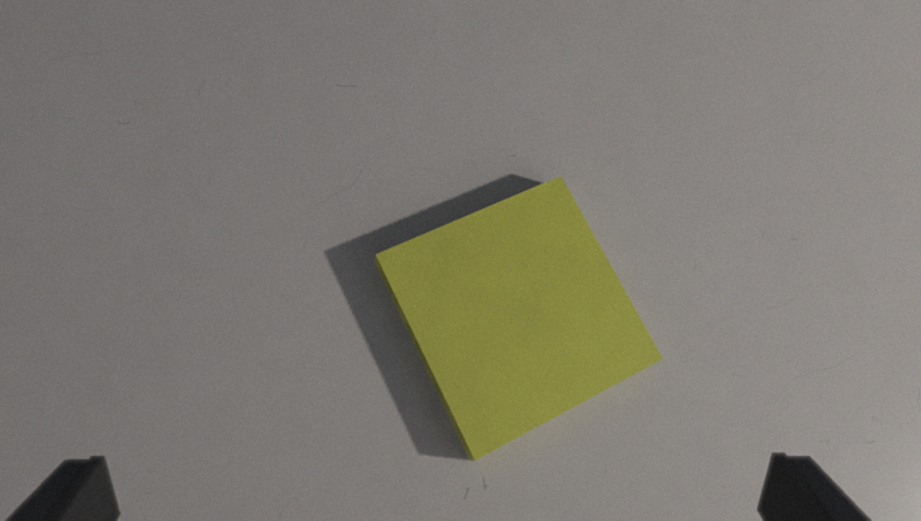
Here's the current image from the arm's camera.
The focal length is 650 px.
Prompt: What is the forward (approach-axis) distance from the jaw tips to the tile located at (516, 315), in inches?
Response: Counting only the direction the gripper points, the tile located at (516, 315) is ahead of the jaw tips by 3.8 inches.

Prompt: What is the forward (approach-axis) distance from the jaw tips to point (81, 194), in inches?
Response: Counting only the direction the gripper points, point (81, 194) is ahead of the jaw tips by 4.4 inches.

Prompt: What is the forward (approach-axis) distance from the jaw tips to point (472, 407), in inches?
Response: Counting only the direction the gripper points, point (472, 407) is ahead of the jaw tips by 3.0 inches.

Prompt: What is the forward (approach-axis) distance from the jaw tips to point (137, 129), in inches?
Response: Counting only the direction the gripper points, point (137, 129) is ahead of the jaw tips by 5.1 inches.

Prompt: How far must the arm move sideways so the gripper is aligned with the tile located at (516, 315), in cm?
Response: The arm's lateral step to align the jaws with the tile located at (516, 315) is 2.2 centimeters right.

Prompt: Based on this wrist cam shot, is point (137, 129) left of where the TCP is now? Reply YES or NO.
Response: YES

